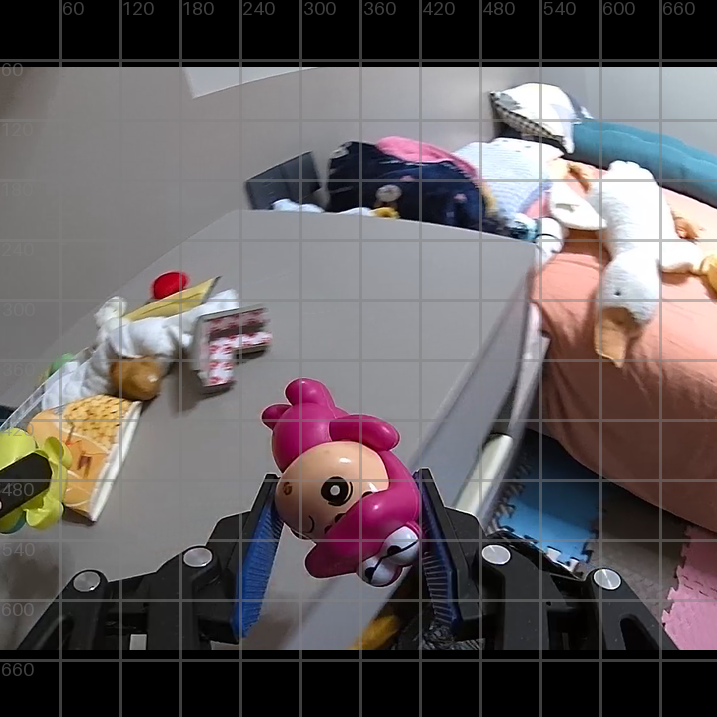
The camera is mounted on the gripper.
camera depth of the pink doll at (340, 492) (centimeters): 9.3
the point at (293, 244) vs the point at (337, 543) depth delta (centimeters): 35.4
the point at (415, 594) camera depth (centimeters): 70.0
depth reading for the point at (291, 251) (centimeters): 42.6
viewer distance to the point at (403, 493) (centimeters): 9.3
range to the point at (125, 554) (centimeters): 18.2
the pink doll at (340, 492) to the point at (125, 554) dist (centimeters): 18.7
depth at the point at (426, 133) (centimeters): 102.4
